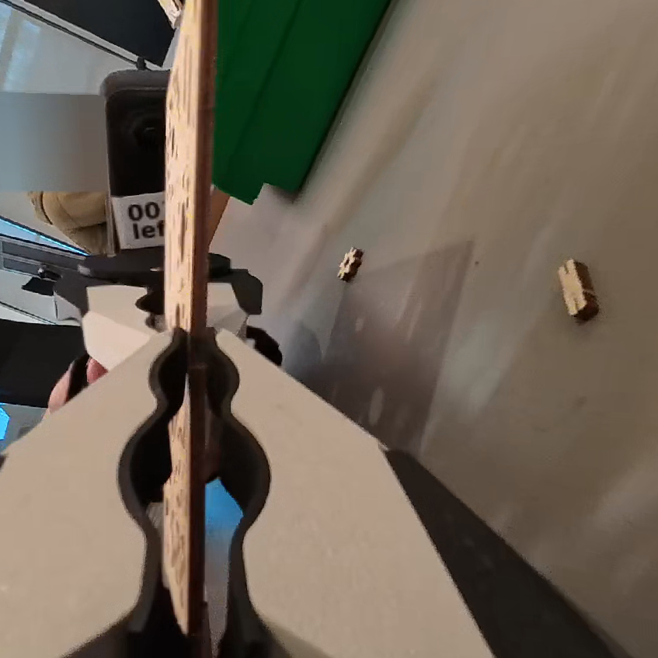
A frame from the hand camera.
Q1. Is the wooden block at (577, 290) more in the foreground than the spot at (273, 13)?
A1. Yep.

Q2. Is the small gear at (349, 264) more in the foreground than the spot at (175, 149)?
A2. Nope.

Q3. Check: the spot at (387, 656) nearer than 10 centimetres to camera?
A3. Yep.

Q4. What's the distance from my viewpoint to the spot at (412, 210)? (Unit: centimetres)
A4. It's about 26.2 centimetres away.

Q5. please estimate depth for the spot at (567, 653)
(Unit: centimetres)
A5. The depth is 7.0 centimetres.

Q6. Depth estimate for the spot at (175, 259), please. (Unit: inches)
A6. 6.3 inches.

